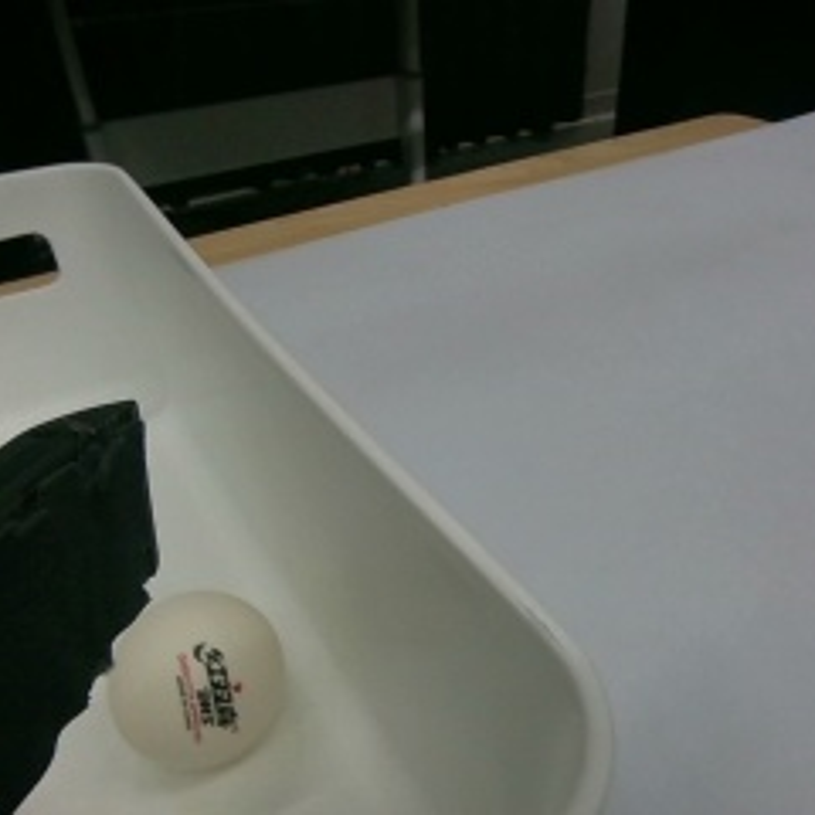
Question: To move the white printed ping-pong ball off the picture by the shortest route, should it be slid left or right?
[a] right
[b] left
Answer: [b] left

Question: In a selfie-style mirrored version of this photo, is the white printed ping-pong ball on the right side?
[a] yes
[b] no
Answer: [a] yes

